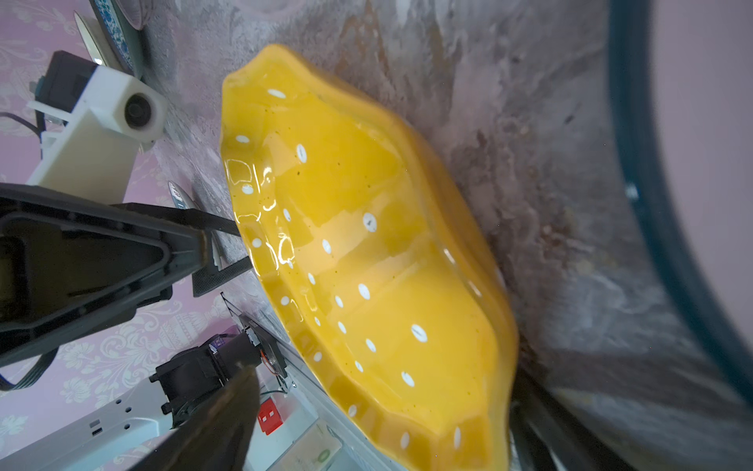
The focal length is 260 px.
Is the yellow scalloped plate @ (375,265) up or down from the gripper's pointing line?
up
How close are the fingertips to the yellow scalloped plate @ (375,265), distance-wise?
0.041 m
